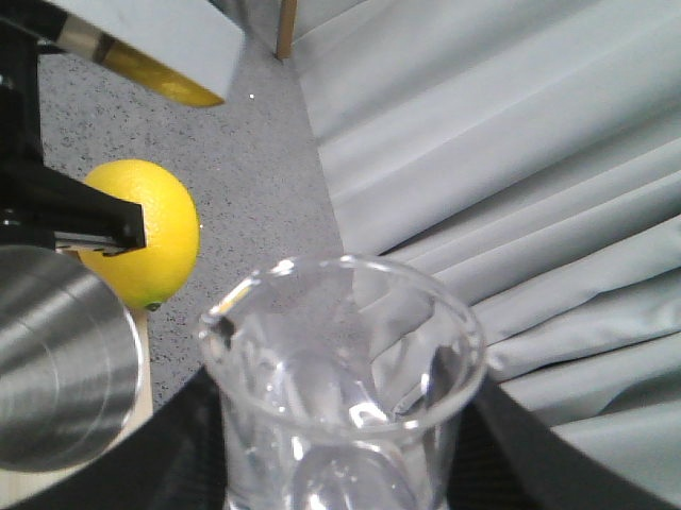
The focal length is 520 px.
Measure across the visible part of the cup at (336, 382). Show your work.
Physical span ≈ 4.7 cm
Edges: (217, 382), (479, 382)
Span in pixels = 479 - 217 = 262 px
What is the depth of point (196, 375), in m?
0.100
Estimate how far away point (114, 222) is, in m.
0.197
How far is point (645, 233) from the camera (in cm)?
49.4
